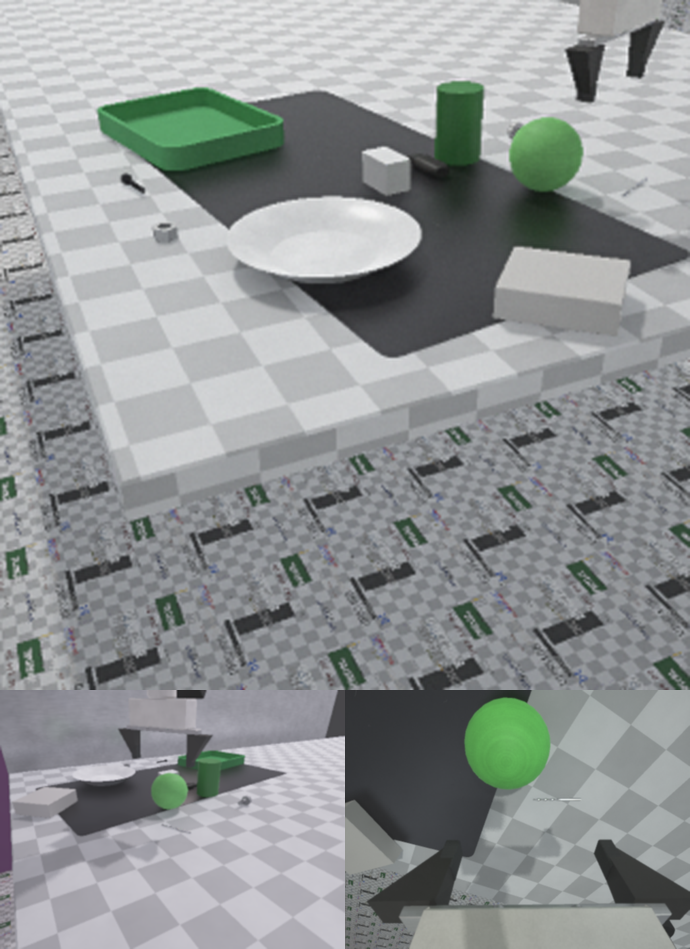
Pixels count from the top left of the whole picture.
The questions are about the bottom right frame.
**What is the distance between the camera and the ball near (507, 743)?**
About 12.4 cm.

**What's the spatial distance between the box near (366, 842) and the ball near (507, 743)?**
About 21.0 cm.

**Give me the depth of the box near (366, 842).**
About 22.6 cm.

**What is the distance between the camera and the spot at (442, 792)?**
About 21.7 cm.

